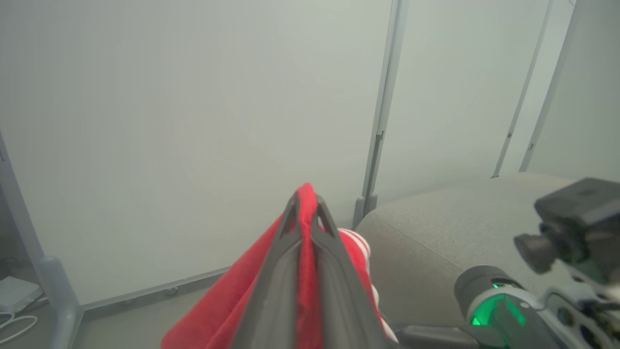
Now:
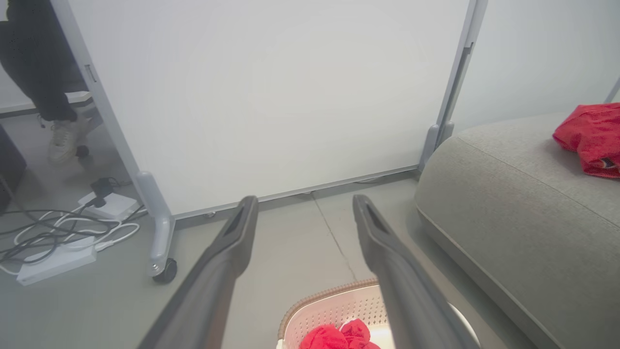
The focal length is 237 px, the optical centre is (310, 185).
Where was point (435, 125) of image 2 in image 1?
[361, 197]
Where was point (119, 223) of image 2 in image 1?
[11, 316]
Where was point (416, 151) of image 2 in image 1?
[348, 220]
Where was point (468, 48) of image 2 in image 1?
[380, 135]
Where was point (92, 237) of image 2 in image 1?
out of view
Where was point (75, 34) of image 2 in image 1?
out of view
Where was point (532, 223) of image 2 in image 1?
[439, 295]
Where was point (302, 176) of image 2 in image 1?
[237, 252]
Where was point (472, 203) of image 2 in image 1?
[391, 276]
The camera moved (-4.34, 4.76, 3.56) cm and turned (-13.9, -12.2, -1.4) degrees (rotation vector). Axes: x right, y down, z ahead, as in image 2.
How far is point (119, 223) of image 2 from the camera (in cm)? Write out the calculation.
In image 1: (11, 316)
Lens distortion: too large to triangulate
Depth by eye ~ 80.2 cm
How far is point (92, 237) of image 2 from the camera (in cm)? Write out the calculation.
In image 1: out of view, so can't triangulate
Depth by eye ~ 72.7 cm
